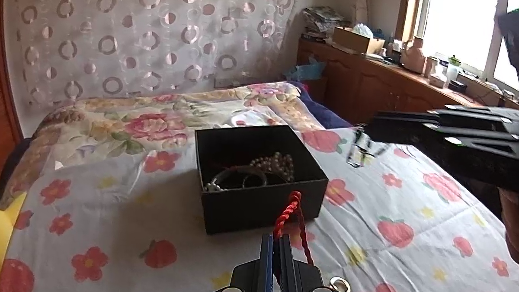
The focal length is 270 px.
Edge to edge, the black box seen at x=238, y=208 spans 146 mm.
Of the two, the flowered sheet seen at x=99, y=249 and the floral bedspread seen at x=90, y=130, the farther is the floral bedspread.
The distance from the camera to the black box seen at x=238, y=208 is 253 mm.
